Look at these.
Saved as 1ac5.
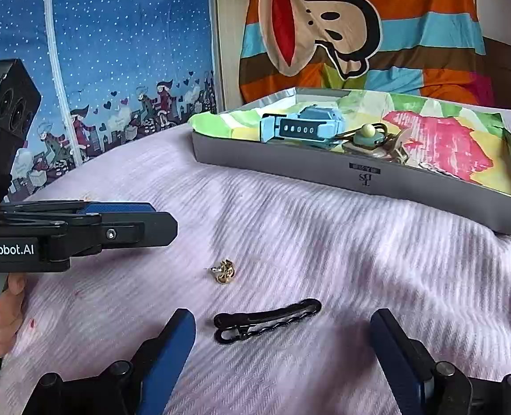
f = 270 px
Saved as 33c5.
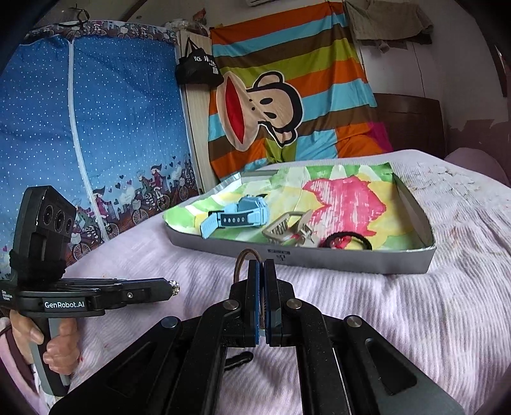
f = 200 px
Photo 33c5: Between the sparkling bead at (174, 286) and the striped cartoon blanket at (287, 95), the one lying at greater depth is the striped cartoon blanket.
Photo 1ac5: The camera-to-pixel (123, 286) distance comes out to 14.4 centimetres.
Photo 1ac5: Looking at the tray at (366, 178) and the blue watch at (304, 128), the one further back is the blue watch.
